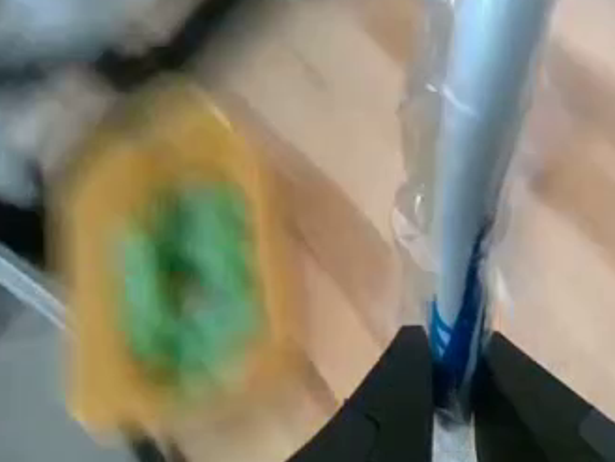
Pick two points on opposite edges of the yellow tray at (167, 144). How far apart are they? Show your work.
Real size ≈ 15.7 cm
Opposite edges: (58, 268), (279, 243)
Apparent size = sqrt((279 - 58)^2 + (268 - 243)^2) = 222 px
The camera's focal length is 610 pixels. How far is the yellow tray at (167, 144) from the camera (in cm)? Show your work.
Depth = focal length * real size / apparent size = 610 * 15.7 / 222 = 43.1 cm
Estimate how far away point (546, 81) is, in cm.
37.7
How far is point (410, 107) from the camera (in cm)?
41.8
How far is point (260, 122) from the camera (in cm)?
48.0
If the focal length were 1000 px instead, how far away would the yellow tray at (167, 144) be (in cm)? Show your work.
Depth = focal length * real size / apparent size = 1000 * 15.7 / 222 = 70.7 cm
